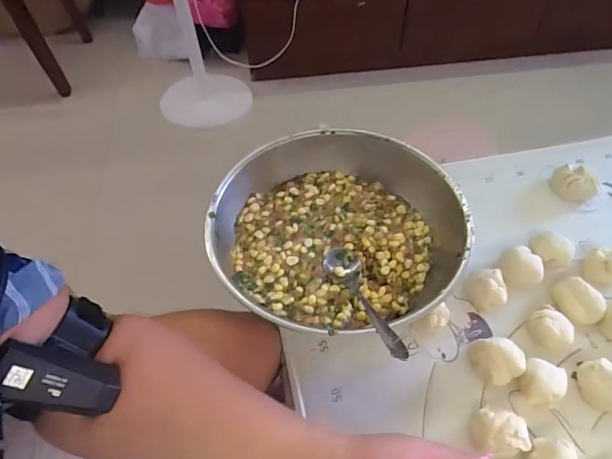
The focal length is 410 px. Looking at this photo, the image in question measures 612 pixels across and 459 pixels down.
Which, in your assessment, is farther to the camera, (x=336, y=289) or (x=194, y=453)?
(x=336, y=289)

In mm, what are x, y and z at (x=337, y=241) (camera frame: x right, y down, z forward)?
(36, 13, 453)

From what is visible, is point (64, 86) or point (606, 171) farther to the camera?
point (64, 86)

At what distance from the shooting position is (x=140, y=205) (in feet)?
5.373

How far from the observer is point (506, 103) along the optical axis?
151.5cm

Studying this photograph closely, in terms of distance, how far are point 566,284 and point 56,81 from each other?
1.591 metres

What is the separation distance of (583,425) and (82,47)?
6.356 ft

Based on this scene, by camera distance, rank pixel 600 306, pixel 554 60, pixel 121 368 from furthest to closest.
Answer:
pixel 554 60, pixel 600 306, pixel 121 368

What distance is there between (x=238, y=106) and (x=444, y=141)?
0.810m

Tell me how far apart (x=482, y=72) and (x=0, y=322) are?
1.764 m

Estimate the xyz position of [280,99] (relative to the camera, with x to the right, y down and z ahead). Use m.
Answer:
(-0.084, -0.449, 1.437)

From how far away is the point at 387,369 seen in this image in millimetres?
399

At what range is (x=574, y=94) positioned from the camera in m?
1.460

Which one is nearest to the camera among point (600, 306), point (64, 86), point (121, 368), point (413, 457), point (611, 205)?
point (413, 457)

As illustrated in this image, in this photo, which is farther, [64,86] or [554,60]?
[554,60]

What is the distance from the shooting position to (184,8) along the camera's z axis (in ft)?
4.240

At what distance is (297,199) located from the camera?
495 millimetres

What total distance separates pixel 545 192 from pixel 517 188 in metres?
0.037

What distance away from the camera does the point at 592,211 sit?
0.510 m

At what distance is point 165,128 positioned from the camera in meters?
1.607

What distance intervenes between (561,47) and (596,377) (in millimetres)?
1729

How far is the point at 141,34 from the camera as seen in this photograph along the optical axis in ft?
5.204

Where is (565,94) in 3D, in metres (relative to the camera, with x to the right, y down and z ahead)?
(0.979, -0.509, 1.473)
